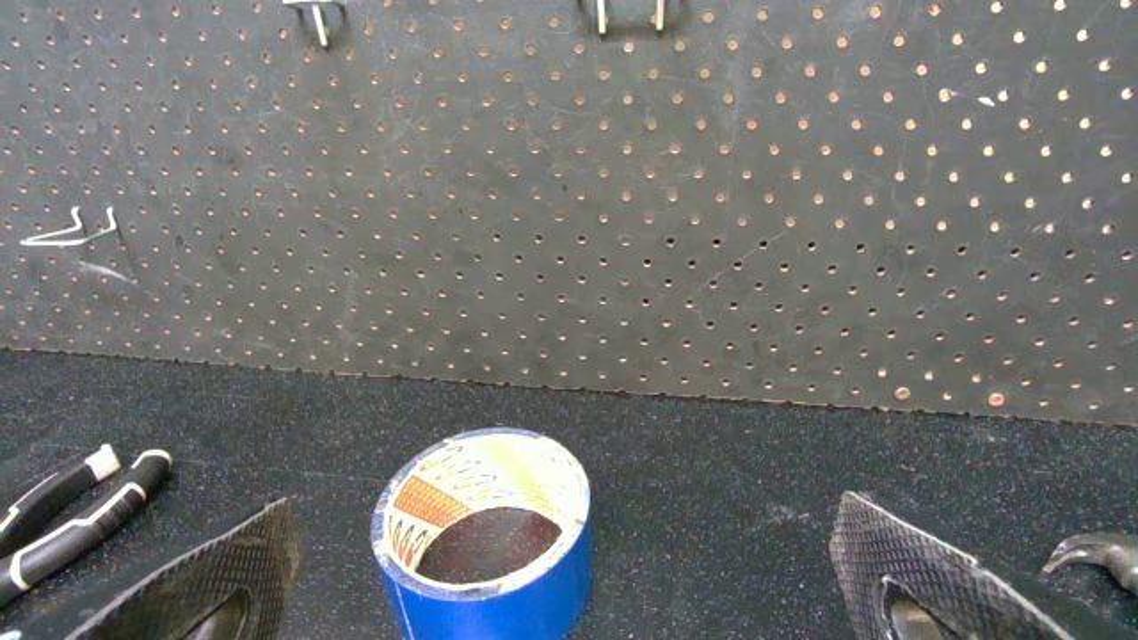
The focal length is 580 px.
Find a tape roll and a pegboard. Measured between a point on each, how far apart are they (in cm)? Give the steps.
Tape roll: at (488, 470), depth ~ 28.0 cm
Pegboard: at (779, 201), depth ~ 31.4 cm
Difference in the image plane ~ 20.5 cm
Depth difference = 31.4 - 28.0 = 3.4 cm
Straight-line distance = sqrt(difference in the image plane**2 + depth difference**2) = sqrt(20.5**2 + 3.4**2) = 20.8 cm
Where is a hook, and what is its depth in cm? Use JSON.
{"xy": [38, 240], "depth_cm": 41.7}
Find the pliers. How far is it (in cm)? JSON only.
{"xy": [32, 557], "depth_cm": 27.2}
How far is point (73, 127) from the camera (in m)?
0.373
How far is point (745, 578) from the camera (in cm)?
26.2
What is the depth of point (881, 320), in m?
0.332
